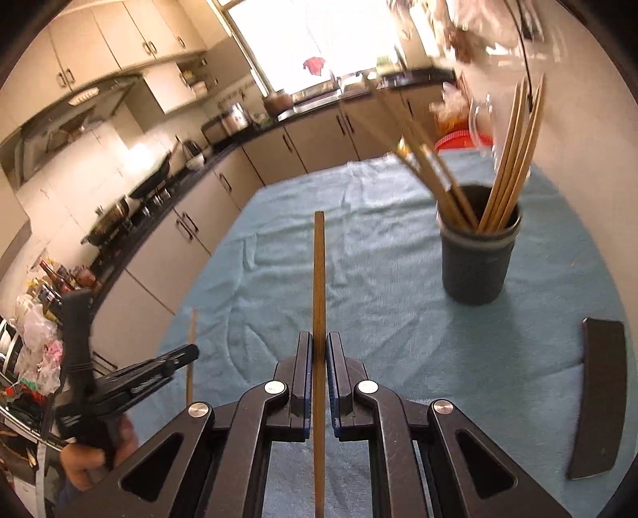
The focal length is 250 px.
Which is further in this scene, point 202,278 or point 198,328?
point 202,278

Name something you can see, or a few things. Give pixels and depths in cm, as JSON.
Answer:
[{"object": "blue towel", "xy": [359, 279], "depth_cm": 30.5}, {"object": "dark cylindrical utensil holder", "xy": [477, 258], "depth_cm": 17.2}]

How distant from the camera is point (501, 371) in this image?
6.33 inches

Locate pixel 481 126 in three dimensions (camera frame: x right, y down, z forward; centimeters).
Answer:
(76.0, -67.9, 76.4)

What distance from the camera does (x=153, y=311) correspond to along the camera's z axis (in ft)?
2.948

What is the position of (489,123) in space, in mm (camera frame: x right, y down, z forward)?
(717, -625, 662)

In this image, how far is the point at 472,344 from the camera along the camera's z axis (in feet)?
0.632

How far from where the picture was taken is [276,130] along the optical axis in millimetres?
1350

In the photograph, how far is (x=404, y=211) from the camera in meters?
0.357

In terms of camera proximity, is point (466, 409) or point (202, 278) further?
point (202, 278)

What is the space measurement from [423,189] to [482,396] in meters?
0.342

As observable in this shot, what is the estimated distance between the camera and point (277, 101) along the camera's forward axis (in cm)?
147.5

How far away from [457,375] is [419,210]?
10.08 inches

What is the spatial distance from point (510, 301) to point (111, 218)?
1379 millimetres

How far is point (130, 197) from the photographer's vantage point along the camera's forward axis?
1.075m

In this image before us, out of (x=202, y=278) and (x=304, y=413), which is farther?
(x=202, y=278)

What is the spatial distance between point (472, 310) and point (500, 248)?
0.275 ft

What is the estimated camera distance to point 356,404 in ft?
0.243
